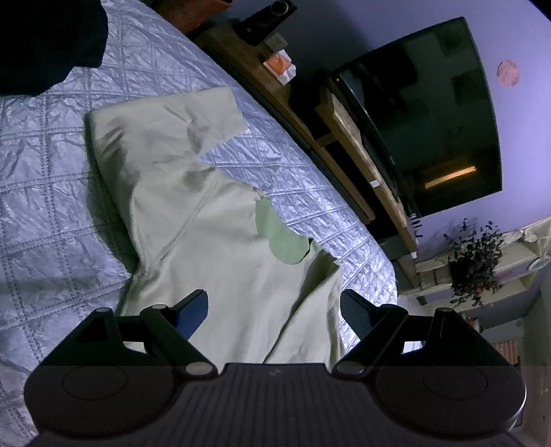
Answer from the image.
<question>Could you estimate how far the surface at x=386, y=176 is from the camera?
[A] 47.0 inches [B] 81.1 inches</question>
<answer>A</answer>
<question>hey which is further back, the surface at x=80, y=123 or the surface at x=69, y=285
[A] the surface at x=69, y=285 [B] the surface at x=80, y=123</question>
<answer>B</answer>
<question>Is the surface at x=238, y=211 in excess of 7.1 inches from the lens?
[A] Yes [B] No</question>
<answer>A</answer>
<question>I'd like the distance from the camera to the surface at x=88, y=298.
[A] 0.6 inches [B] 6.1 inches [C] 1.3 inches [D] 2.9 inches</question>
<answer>B</answer>
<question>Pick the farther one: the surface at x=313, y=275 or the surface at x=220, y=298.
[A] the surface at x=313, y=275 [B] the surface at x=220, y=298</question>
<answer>A</answer>
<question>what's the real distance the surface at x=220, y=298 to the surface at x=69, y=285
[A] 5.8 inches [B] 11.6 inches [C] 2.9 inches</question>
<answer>A</answer>
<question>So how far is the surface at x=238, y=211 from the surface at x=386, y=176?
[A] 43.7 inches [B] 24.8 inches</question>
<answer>A</answer>
